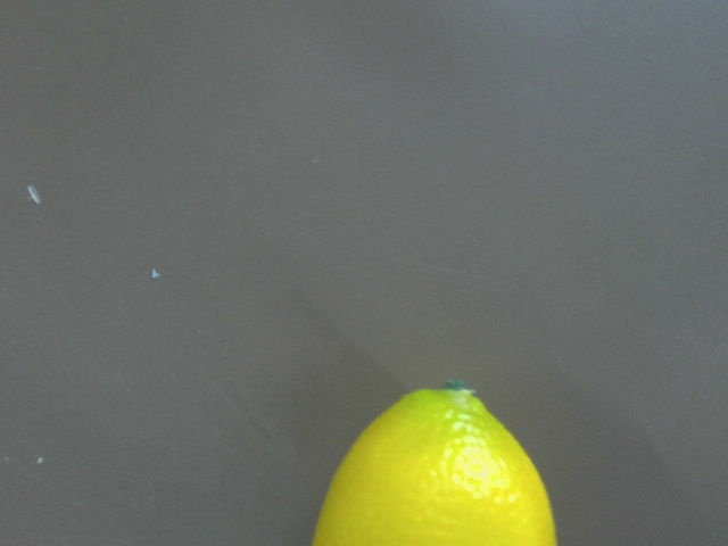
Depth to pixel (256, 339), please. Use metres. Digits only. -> 0.177
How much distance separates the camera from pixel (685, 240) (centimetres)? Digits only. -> 17.4
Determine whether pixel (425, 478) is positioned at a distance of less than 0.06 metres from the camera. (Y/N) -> N
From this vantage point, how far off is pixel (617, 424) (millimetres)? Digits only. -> 172
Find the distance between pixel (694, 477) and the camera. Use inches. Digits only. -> 6.7
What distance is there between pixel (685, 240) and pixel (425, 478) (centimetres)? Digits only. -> 12.0
